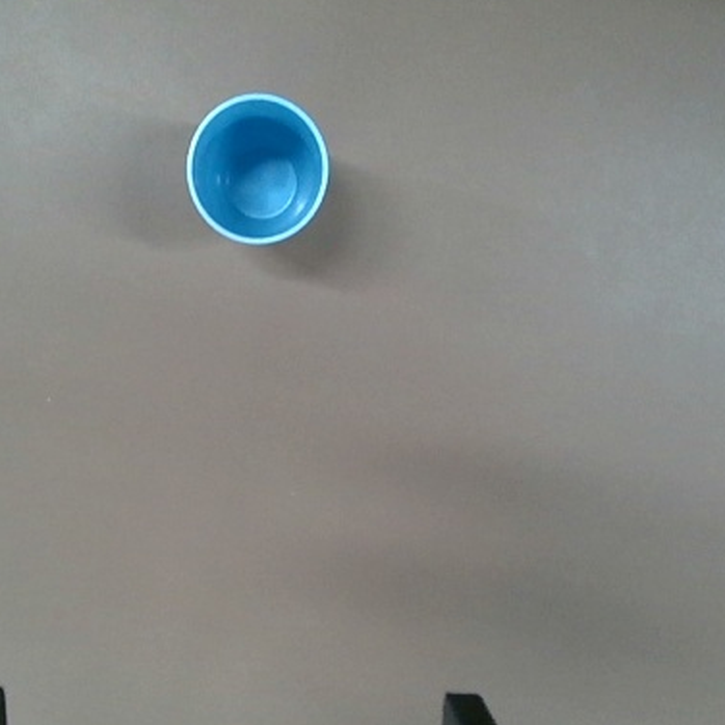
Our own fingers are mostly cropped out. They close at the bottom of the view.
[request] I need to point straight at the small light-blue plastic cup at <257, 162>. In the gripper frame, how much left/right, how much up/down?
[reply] 1mm to the left; 204mm up
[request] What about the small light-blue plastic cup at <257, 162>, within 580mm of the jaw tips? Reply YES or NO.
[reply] YES
